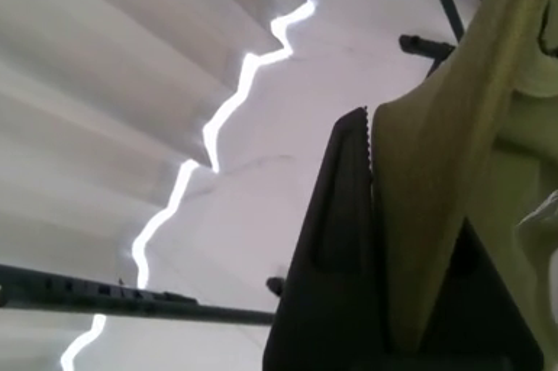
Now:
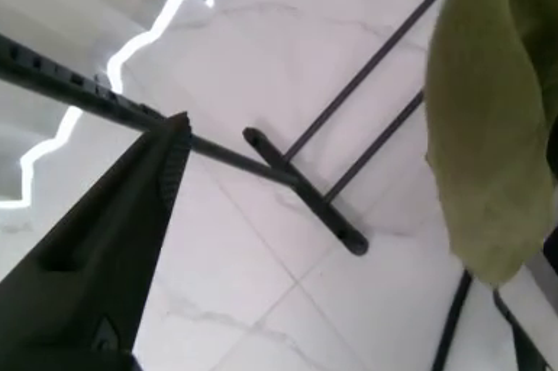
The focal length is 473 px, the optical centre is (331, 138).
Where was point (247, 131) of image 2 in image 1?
[270, 281]
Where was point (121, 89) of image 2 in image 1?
[145, 267]
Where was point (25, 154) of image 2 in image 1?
[64, 353]
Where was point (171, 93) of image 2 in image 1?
[194, 261]
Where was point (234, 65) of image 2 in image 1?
[247, 221]
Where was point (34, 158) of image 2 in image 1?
[72, 355]
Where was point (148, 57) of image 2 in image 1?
[168, 231]
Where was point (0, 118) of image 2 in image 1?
[39, 324]
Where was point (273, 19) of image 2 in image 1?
[273, 170]
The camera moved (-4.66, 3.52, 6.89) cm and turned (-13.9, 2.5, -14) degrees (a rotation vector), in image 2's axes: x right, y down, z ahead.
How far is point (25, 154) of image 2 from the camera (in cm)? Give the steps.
Same point in image 1: (64, 353)
Lens distortion: small
Without the rotation = (64, 353) rotated by (13.9, -2.5, 14) degrees = (24, 162)
Shift in y = 162 - 154 = 8 px, too small to triangulate
Depth by eye ~ 133.7 cm
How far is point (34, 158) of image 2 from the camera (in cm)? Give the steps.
Same point in image 1: (72, 355)
Lens distortion: small
Without the rotation = (72, 355) rotated by (13.9, -2.5, 14) degrees = (32, 166)
Shift in y = 166 - 158 = 8 px, too small to triangulate
Depth by eye ~ 134.9 cm
